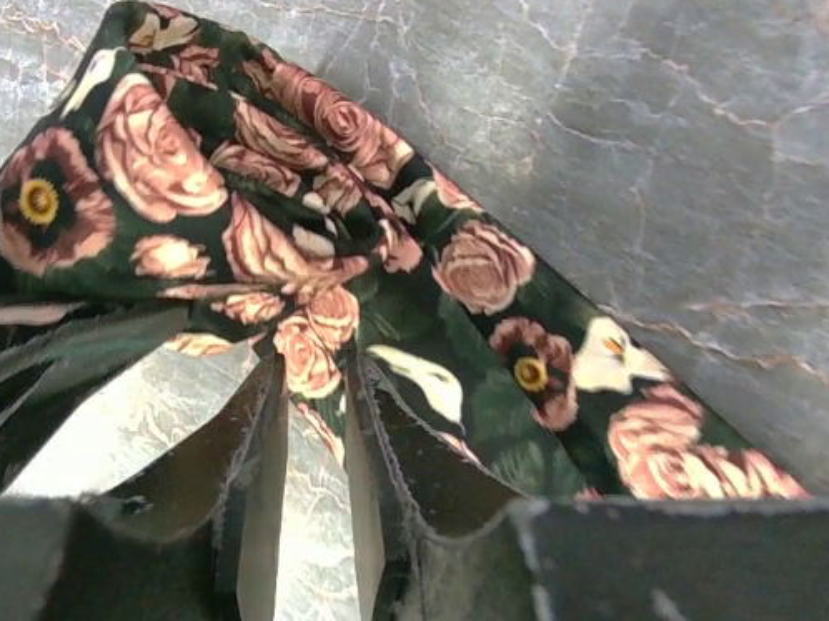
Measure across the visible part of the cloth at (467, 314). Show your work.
Real size ≈ 13.1 cm
Edge pixels: (26, 139), (714, 413)
Size in the image = √((714 − 26)² + (413 − 139)²) = 741 px
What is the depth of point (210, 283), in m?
0.124
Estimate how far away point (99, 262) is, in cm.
11.6
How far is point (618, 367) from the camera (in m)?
0.139
